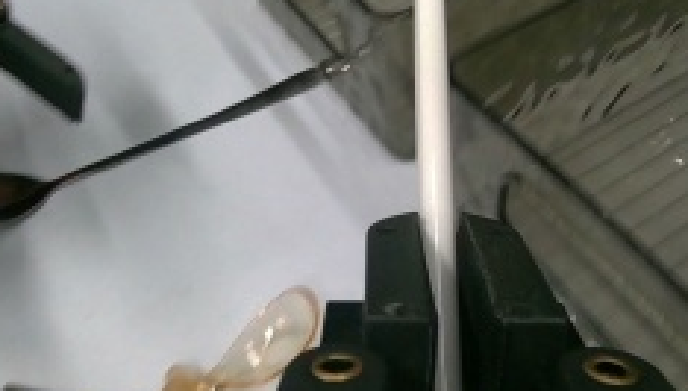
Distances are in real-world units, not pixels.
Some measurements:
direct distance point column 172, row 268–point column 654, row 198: 192 mm
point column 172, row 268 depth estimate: 259 mm
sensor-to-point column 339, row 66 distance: 281 mm
